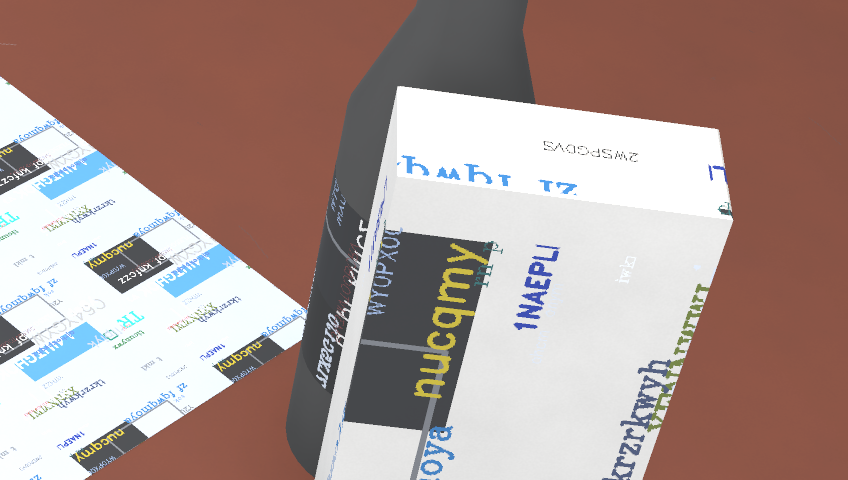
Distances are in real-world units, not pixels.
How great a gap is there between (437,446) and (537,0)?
35.3 cm

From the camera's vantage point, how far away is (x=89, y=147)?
869 mm

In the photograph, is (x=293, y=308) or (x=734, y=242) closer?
(x=293, y=308)

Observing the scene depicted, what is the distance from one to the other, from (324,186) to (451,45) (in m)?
0.23

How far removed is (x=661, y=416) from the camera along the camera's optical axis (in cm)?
67.7

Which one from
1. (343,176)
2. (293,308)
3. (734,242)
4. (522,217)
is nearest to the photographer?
(522,217)

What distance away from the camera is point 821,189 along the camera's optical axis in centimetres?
92.9

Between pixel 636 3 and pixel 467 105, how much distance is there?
37.8cm

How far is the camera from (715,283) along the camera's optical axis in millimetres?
874

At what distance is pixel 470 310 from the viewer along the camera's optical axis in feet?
2.13

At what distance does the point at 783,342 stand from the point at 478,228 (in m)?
0.26

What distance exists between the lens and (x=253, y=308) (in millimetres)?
819

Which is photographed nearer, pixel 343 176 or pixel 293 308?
pixel 343 176

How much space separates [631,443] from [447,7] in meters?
0.14

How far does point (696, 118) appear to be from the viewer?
95.0 centimetres

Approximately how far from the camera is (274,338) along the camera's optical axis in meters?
0.81

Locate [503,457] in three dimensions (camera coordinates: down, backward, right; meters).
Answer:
(0.065, -0.688, 0.024)

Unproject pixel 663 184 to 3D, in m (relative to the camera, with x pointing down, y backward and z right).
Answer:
(-0.015, -0.631, 0.066)

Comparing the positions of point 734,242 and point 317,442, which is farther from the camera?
point 734,242

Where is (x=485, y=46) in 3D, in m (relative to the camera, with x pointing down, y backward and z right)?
(-0.055, -0.655, 0.018)

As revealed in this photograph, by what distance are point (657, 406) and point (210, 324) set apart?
19.9cm

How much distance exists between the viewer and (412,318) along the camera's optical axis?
0.65 metres

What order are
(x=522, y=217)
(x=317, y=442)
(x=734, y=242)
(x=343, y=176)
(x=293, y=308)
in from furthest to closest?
(x=734, y=242), (x=293, y=308), (x=317, y=442), (x=343, y=176), (x=522, y=217)
